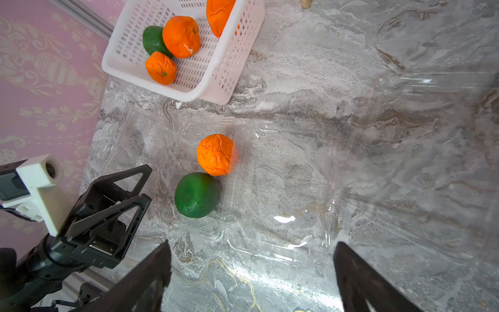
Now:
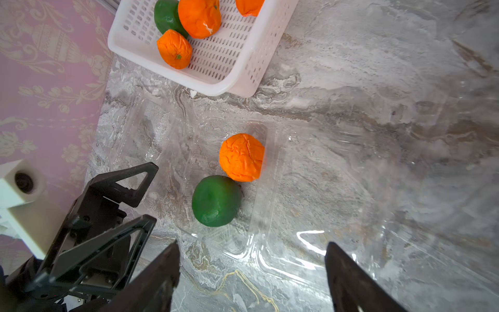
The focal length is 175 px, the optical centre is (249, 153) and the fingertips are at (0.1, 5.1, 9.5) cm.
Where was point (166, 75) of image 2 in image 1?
[153, 89]
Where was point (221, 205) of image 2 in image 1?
[199, 196]
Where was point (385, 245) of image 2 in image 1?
[337, 217]
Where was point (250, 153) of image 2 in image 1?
[222, 149]
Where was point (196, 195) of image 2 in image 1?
[178, 190]
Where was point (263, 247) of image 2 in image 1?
[239, 234]
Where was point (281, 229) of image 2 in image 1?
[254, 216]
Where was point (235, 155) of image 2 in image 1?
[209, 151]
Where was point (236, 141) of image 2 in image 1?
[210, 140]
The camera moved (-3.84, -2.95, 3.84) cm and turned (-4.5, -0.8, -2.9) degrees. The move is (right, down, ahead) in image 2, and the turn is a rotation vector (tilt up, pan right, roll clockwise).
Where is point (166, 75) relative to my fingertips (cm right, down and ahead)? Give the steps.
Same point in image 1: (153, 89)
Lens distortion: small
Without the rotation = (153, 89) rotated by (4.5, 0.8, 2.9) degrees = (157, 69)
Parallax in x = 157 - 166 = -9 px, too small to triangulate
Depth by eye: about 25.2 cm
Right of the camera: about -11.9 cm
Down from the camera: about -10.4 cm
From the fingertips = (right, down, depth) - fingertips = (-11.9, -10.4, 25.2) - (0.1, 5.1, 9.5) = (-12.0, -15.5, 15.7) cm
If I closed now, would that point be between the fingertips? no
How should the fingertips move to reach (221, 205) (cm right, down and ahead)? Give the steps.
Same point in image 1: (199, 196)
Lens distortion: small
Without the rotation = (199, 196) rotated by (4.5, 0.8, 2.9) degrees = (201, 179)
Parallax in y = 179 - 205 = -26 px
Pixels from centre = 179 - 153 = 26 px
Depth = (focal length * move down - pixels from centre * move ahead) / parallax = (175 * (-2.95) - 26 * 3.84) / (-26) = (-516.25 - 99.84) / (-26) = -616.09 / (-26) = 23.7 cm
Right of the camera: about -3.8 cm
Down from the camera: about 6.6 cm
From the fingertips = (right, down, depth) - fingertips = (-3.8, 6.6, 23.7) - (0.1, 5.1, 9.5) = (-3.9, 1.5, 14.2) cm
If I closed now, would that point be between the fingertips? no
